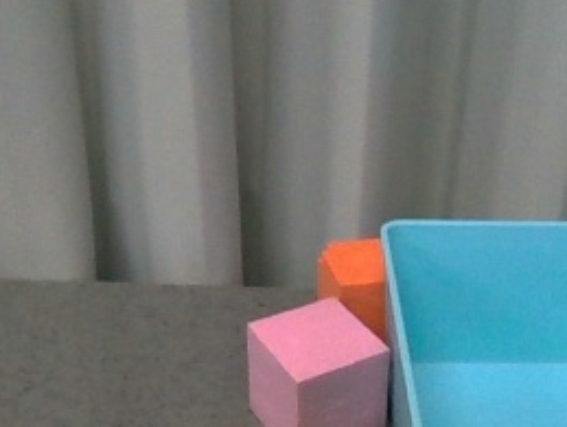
How far away does the surface at (90,1) sit from the point where this was shot? 605 mm
Tell me the distance between the camera and the surface at (33,233). 637 mm
does the surface at (184,344) sit further than 300 mm away from the lens
Reply YES or NO. YES
Could you work out the distance between the surface at (132,106) and the surface at (90,1)? 74 mm
